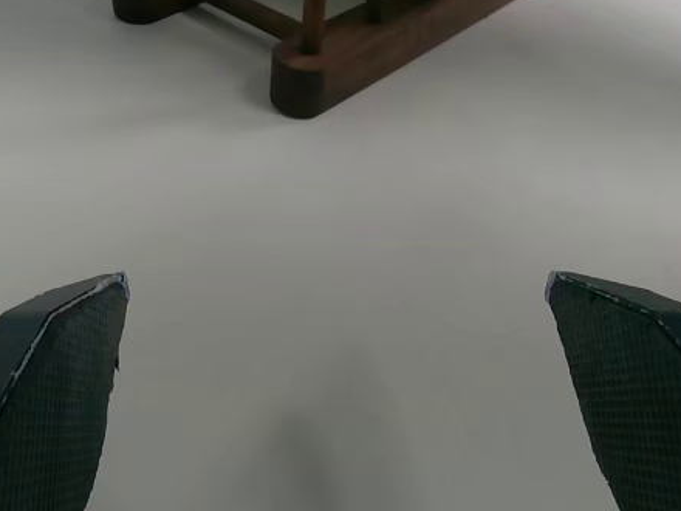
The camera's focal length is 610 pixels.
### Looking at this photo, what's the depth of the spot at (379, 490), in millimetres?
Roughly 129 mm from the viewpoint.

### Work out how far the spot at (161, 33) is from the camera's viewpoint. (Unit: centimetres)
Somewhere near 24.9 cm.

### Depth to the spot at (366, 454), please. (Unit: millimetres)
It's 134 mm away.

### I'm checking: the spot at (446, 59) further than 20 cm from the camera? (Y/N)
Y

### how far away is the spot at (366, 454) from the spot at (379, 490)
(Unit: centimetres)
Roughly 0.8 cm in a straight line.

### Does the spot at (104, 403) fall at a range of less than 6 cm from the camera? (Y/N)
N

